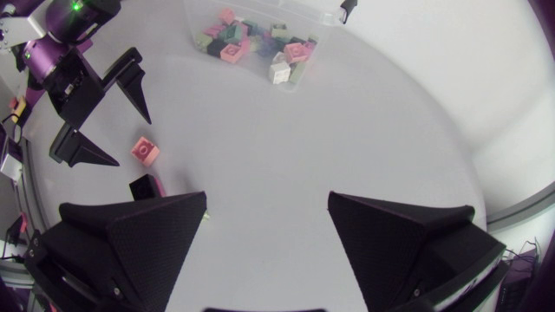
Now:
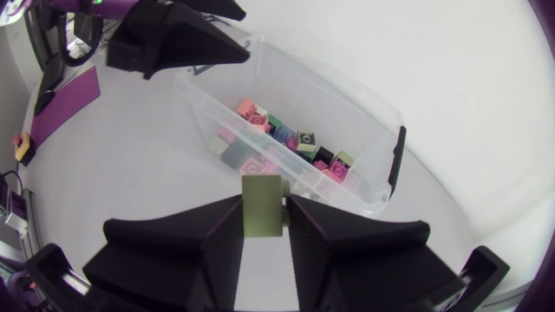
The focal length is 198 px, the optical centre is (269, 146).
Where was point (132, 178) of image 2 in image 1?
hidden
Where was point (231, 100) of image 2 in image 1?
[213, 9]
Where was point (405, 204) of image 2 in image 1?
[385, 90]
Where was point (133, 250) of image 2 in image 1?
on the gripper
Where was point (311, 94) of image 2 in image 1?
out of view
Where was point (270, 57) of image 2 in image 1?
out of view
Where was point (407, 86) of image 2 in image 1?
out of view
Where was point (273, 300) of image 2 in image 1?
[266, 161]
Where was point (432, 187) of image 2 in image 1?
[411, 85]
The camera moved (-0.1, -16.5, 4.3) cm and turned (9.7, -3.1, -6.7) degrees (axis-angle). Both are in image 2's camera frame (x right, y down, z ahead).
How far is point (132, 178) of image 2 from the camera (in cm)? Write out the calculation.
In image 1: hidden, so can't triangulate
Estimated depth ≈ 30.3 cm
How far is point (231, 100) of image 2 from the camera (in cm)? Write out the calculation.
In image 1: (213, 9)
Lens distortion: too large to triangulate
Estimated depth ≈ 34.9 cm
